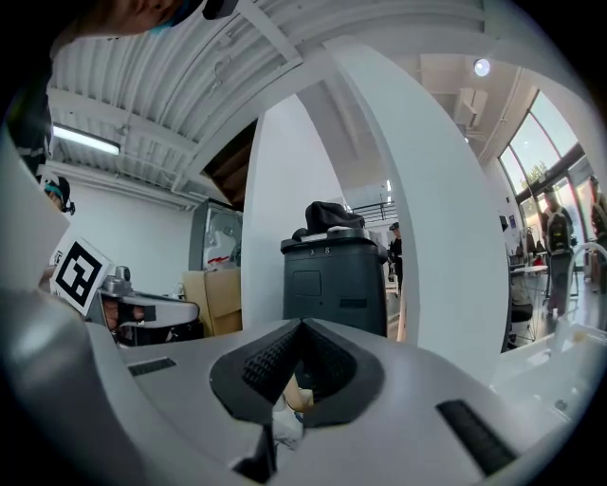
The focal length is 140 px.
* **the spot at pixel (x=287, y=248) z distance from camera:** 75cm.
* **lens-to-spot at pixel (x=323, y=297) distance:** 64cm.
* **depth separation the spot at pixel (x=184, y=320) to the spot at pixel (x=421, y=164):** 9cm.
